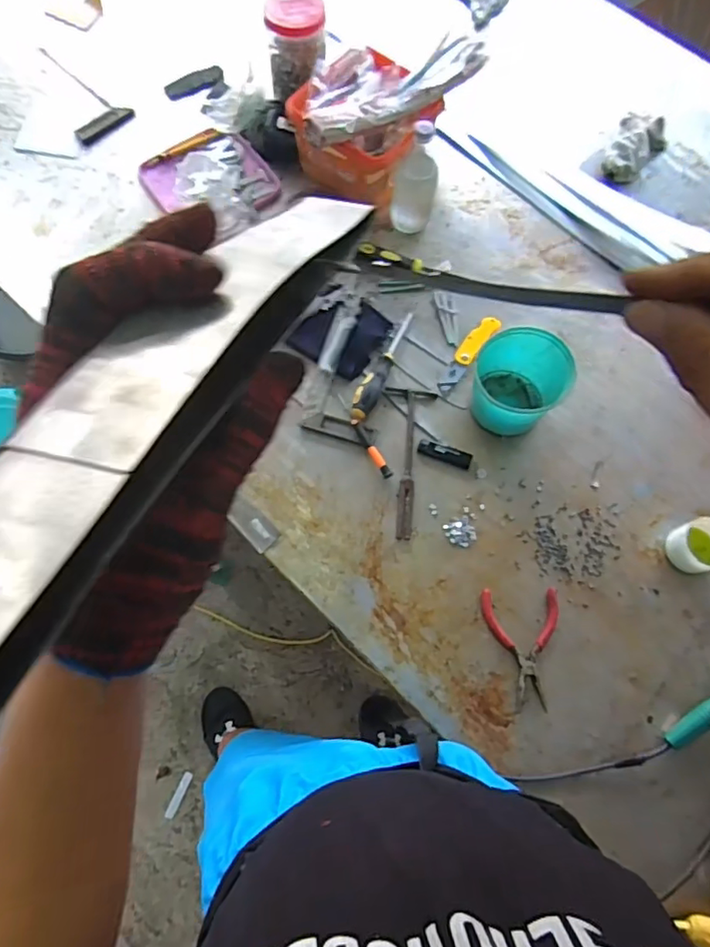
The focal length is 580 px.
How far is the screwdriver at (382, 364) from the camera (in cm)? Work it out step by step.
Edges: (409, 313), (355, 426)
Real span across the view ≈ 18.2 cm
Apparent span = √((409 − 355)² + (426 − 313)²) = 125 px
Depth = focal length × real span ÷ apparent span = 580 × 18.2 ÷ 125 = 84.4 cm
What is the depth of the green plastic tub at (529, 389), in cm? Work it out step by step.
Edges: (521, 326), (521, 435)
Real span across the view ≈ 15.5 cm
Apparent span = 435 − 326 = 109 px
Depth = focal length × real span ÷ apparent span = 580 × 15.5 ÷ 109 = 82.5 cm
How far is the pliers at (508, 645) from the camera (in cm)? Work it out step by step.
Edges: (545, 596), (546, 711)
Real span across the view ≈ 14.5 cm
Apparent span = √((546 − 545)² + (711 − 596)²) = 115 px
Depth = focal length × real span ÷ apparent span = 580 × 14.5 ÷ 115 = 73.1 cm
